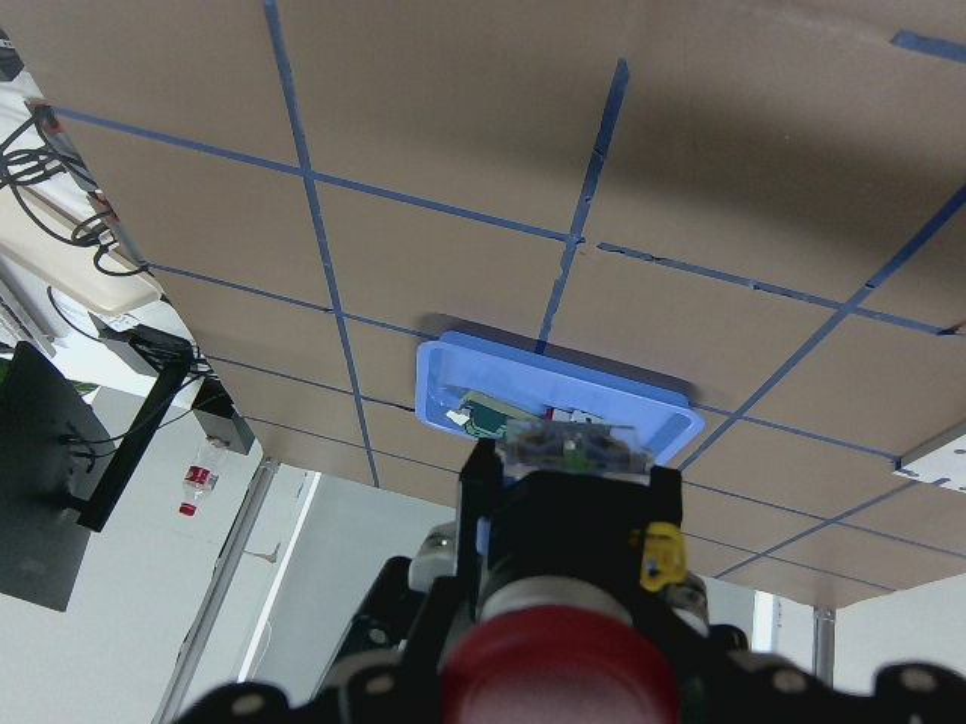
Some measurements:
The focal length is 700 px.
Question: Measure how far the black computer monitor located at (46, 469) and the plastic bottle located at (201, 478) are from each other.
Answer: The direct distance between the black computer monitor located at (46, 469) and the plastic bottle located at (201, 478) works out to 0.404 metres.

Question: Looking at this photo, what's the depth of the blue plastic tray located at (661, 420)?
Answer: The blue plastic tray located at (661, 420) appears at a camera distance of 0.854 metres.

